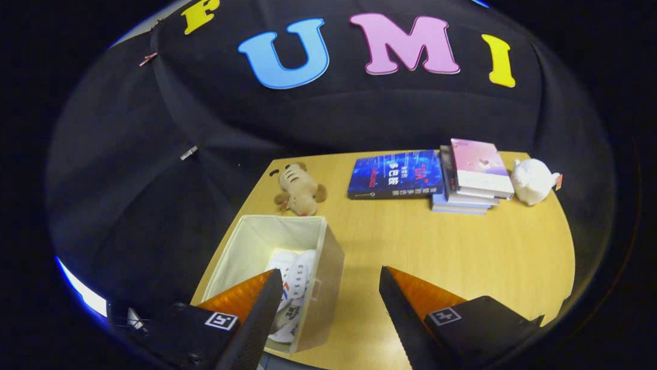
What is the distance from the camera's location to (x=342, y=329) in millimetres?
292

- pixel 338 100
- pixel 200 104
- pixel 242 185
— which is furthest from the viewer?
pixel 242 185

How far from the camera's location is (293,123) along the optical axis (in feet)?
2.671

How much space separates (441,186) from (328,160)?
485 millimetres

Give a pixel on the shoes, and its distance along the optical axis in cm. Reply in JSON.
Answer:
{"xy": [293, 278], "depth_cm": 40.8}

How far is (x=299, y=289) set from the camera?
381 mm

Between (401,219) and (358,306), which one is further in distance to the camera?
(401,219)

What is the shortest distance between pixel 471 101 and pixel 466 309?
845mm

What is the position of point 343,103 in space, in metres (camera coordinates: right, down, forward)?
(0.057, -0.368, 0.704)

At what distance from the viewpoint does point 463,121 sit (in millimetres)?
629

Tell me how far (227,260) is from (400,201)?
47.6cm

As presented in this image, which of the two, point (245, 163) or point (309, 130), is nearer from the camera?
point (309, 130)

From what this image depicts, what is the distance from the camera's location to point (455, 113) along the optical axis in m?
0.619

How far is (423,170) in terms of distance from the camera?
1.664ft

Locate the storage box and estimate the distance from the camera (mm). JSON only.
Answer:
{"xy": [327, 271], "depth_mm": 306}

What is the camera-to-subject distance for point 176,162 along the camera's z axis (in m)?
0.785

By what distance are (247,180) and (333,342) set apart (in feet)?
3.359

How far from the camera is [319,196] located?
612mm

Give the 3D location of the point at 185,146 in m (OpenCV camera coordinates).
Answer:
(-0.776, -0.251, 0.839)
